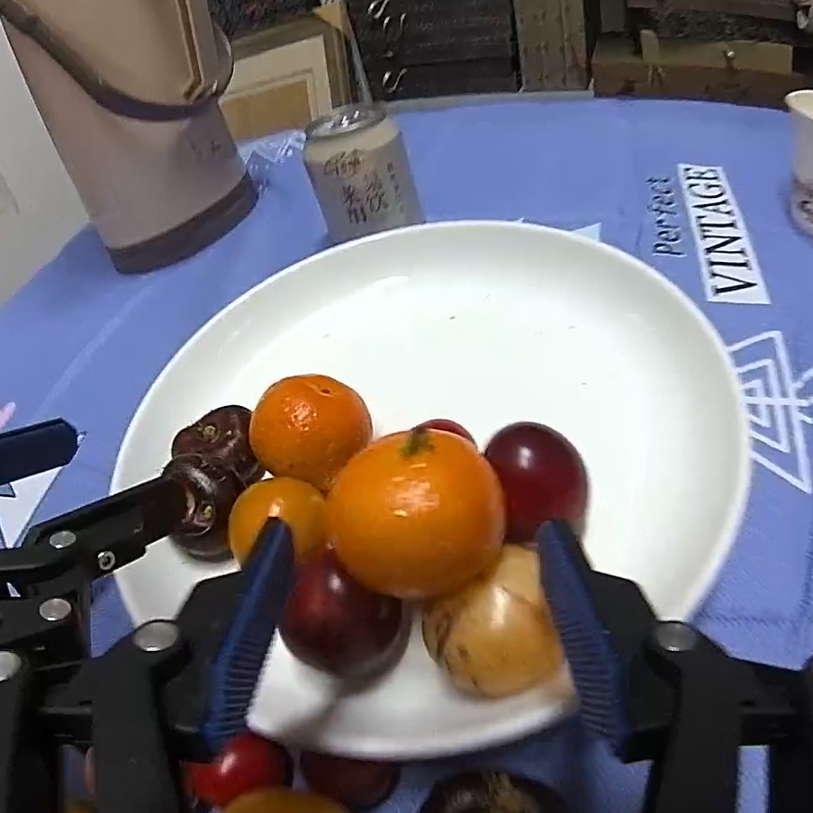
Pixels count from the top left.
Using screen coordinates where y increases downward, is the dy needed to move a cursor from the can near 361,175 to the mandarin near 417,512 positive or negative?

positive

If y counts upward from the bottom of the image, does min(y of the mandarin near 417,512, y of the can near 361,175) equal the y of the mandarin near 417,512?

yes

